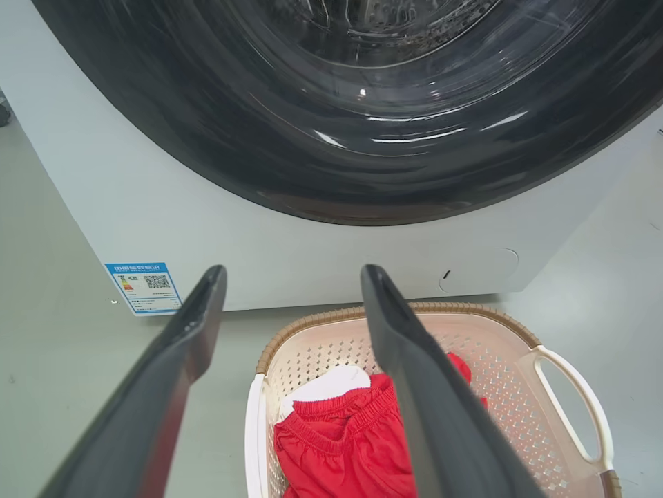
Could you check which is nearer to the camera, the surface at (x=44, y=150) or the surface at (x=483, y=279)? surface at (x=44, y=150)
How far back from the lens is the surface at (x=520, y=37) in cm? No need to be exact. 31
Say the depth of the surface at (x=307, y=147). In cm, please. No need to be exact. 30
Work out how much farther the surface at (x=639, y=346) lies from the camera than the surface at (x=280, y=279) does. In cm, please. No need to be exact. 14
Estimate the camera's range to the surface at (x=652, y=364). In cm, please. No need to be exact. 58
